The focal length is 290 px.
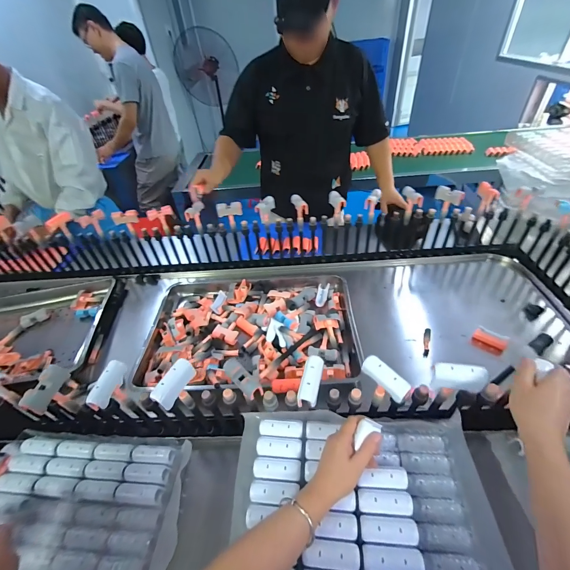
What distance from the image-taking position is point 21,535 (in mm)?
491

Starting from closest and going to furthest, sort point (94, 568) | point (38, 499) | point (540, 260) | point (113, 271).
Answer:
point (94, 568)
point (38, 499)
point (540, 260)
point (113, 271)

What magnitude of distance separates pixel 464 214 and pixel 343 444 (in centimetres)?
86.4

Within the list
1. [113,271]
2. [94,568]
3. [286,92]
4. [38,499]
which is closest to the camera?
[94,568]

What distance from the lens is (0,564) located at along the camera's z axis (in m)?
0.387

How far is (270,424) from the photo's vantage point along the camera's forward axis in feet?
1.677

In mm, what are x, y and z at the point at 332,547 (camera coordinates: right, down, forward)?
(63, 348, 388)

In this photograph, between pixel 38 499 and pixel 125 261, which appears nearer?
pixel 38 499

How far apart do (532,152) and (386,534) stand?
4.102 ft

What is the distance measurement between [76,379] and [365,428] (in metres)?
0.739

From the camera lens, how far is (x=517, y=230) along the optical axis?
0.954 metres

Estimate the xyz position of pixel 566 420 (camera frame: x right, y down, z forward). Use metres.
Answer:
(0.333, 0.161, 0.346)

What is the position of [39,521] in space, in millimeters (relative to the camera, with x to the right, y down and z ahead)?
(-423, 408, 504)

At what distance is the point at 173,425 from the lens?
2.119 feet

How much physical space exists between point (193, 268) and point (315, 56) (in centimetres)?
81.8

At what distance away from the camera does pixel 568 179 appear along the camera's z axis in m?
0.935

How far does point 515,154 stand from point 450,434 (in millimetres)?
1117

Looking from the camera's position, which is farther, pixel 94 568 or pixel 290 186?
pixel 290 186

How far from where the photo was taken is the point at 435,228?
3.249 ft

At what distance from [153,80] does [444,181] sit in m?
2.247

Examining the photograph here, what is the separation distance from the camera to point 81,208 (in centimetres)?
123.2

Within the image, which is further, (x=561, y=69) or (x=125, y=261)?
(x=561, y=69)

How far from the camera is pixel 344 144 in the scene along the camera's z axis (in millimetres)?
1138
